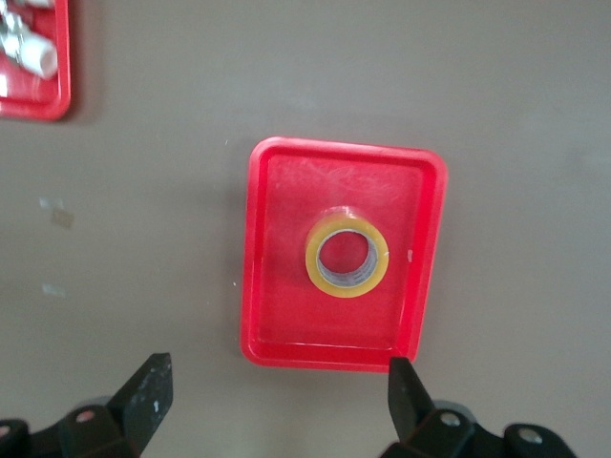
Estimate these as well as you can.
What vertical offset, in the gripper frame, lies between the tray at (x=287, y=191) and the gripper's approach axis in cm? Return JSON. Count up as positive. -> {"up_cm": 7.3}
How far sideways must you move the gripper to be aligned with the tape at (x=348, y=252) in cm? Return JSON. Positive means right. -> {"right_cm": 7.5}
if the hand moves 70cm straight ahead, does it still fall short of the tray at (x=287, y=191)
Return JSON. -> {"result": false}
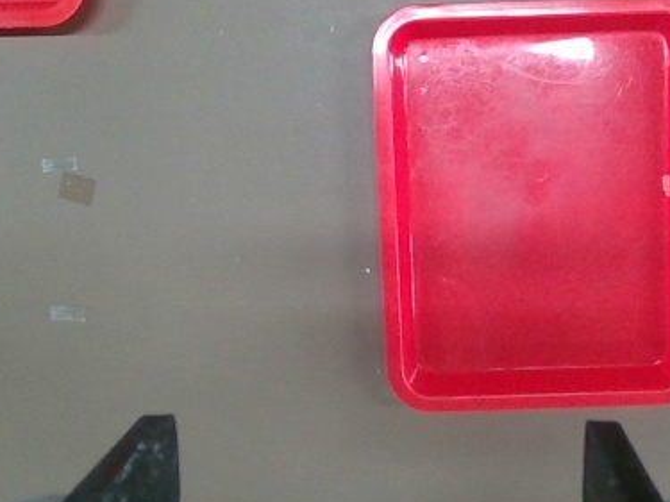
How far sideways must you move the gripper to be aligned with the tray at (x=540, y=200) in cm? Return JSON. Count right as positive. -> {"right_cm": 10.5}
if the hand moves 90cm straight ahead, does it still fall short of the tray at (x=540, y=200)
Return JSON. -> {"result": false}
